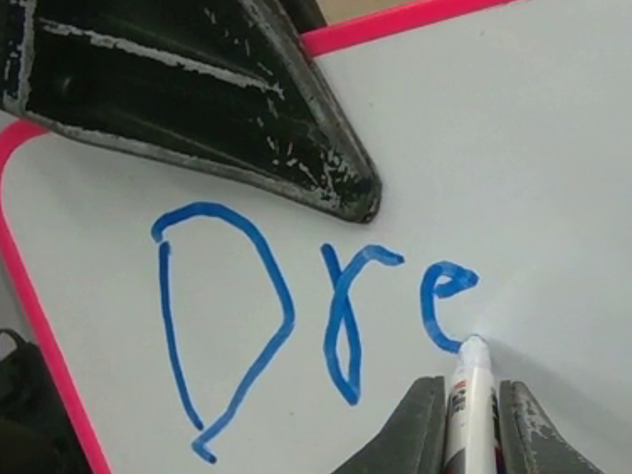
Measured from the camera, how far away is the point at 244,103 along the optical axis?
171mm

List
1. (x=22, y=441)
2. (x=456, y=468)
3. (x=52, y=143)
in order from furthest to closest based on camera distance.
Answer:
(x=22, y=441), (x=52, y=143), (x=456, y=468)

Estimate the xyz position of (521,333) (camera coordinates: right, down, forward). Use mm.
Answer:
(50, 24, 173)

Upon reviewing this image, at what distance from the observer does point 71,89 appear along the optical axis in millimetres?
178

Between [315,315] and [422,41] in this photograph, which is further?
[315,315]

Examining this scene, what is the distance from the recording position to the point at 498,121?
0.163 m

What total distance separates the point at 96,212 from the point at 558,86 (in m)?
0.126

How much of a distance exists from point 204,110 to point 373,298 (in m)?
0.060

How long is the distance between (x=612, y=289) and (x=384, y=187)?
6.0 centimetres

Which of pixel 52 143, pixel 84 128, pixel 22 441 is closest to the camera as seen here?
pixel 84 128

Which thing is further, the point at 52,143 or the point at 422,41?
the point at 52,143

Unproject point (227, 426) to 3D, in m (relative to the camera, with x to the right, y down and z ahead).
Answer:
(-0.024, 0.054, 0.214)

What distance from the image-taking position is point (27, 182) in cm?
21.7

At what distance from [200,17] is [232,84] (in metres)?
0.015

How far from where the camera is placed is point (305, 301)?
7.64 inches

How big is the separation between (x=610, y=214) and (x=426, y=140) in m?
0.046

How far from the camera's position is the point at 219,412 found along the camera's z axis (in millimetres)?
214

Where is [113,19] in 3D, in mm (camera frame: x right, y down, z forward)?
(-41, -46, 170)

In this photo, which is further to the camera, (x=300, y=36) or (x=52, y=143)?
(x=52, y=143)

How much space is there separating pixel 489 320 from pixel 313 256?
0.156ft

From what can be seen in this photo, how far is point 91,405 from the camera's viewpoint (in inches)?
9.04

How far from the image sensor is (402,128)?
0.172 m

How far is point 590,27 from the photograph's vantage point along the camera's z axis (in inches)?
5.96
